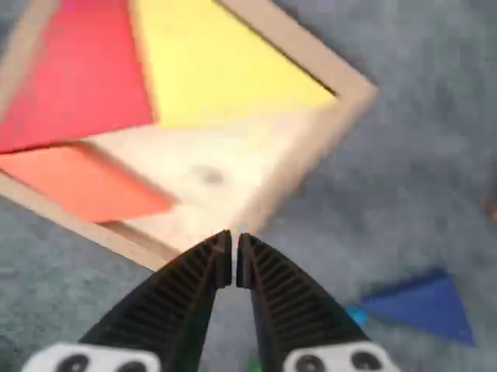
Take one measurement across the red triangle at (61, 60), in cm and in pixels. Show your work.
Actual span ≈ 4.3 cm
Edges: (52, 17), (77, 137)
Span in pixels = √((77 − 52)² + (137 − 17)²) = 123 px
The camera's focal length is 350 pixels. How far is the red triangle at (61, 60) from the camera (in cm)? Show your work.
Distance = focal length × actual span ÷ span in pixels = 350 × 4.3 ÷ 123 = 12.2 cm
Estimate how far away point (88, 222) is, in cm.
15.8
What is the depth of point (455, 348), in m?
0.200
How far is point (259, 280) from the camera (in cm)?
10.1
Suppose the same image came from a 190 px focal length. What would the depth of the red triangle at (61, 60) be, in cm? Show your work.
Distance = focal length × actual span ÷ span in pixels = 190 × 4.3 ÷ 123 = 6.6 cm
